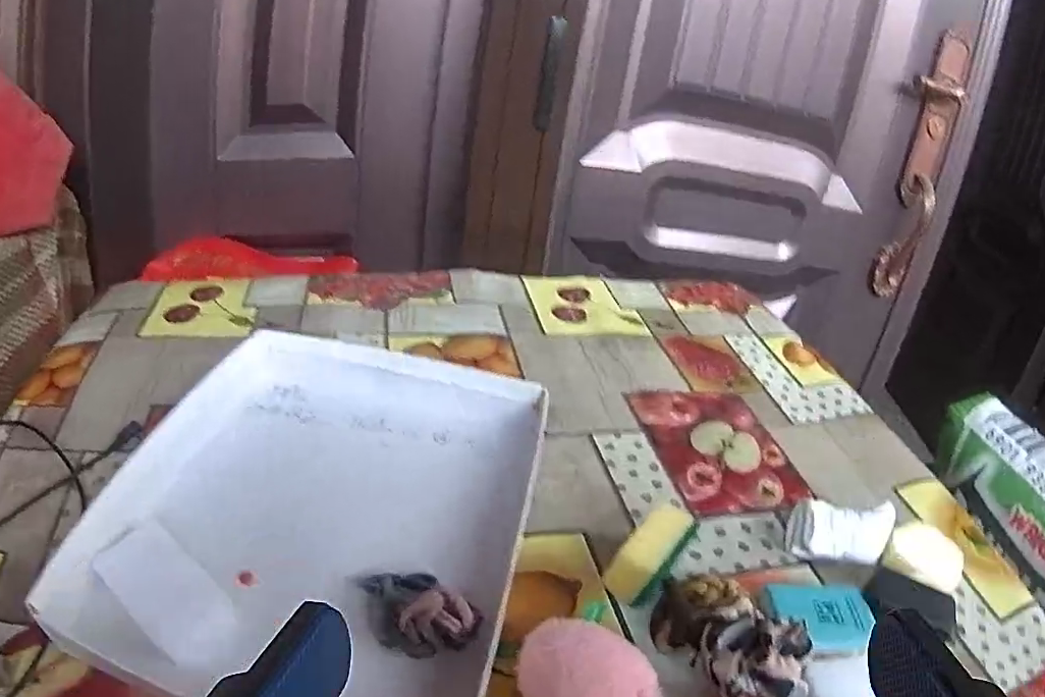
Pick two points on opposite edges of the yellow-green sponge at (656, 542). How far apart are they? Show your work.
Actual size ≈ 6.9 cm
Endpoints: (617, 599), (680, 508)
Size in pixels = sqrt((680 - 617)^2 + (599 - 508)^2) = 111 px
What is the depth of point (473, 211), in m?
0.750
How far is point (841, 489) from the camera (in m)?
0.521
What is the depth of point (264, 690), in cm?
7.7
